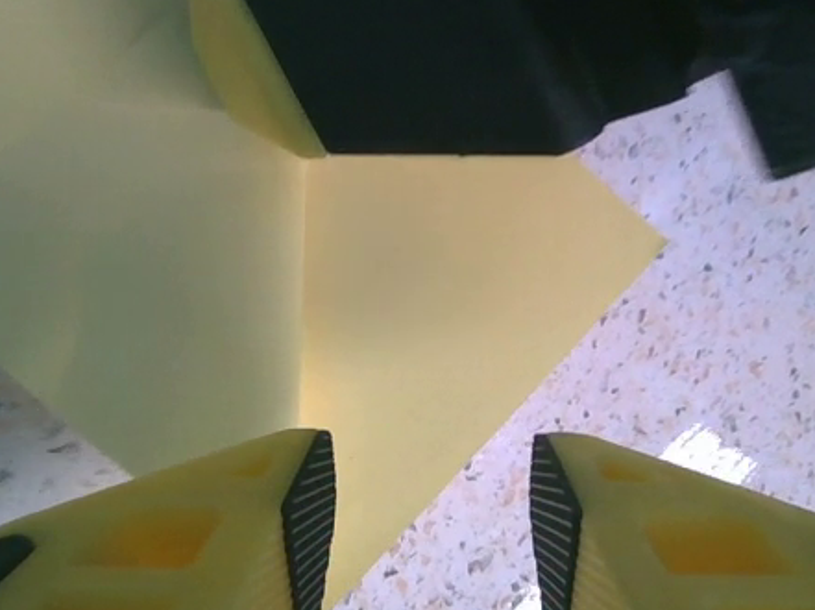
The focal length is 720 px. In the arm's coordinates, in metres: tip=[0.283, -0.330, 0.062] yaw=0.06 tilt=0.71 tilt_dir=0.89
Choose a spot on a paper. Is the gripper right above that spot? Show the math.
Paper: at (442, 259)
Where the gripper would land: (301, 387)
Error right in the picture ≈ 0.030 m
Error up in the picture ≈ 0.023 m
Picture right, in the arm's axes = (cos(yaw), sin(yaw)) = (cos(0.06), sin(0.06)) = (0.998, 0.060)
Picture up, in the arm's axes = (-sin(yaw), cos(yaw)) = (-0.060, 0.998)
Move = error right × picture right + error up × picture up = 0.030 × (0.998, 0.060) + 0.023 × (-0.060, 0.998) = (0.029, 0.025) m
Target = tip + move = (0.283, -0.330) + (0.029, 0.025) = (0.312, -0.305) m
Length of the move = √(0.029² + 0.025²) = 0.038 m
Lined up (within 0.02 m)? 0.038 ≥ 0.02, so no
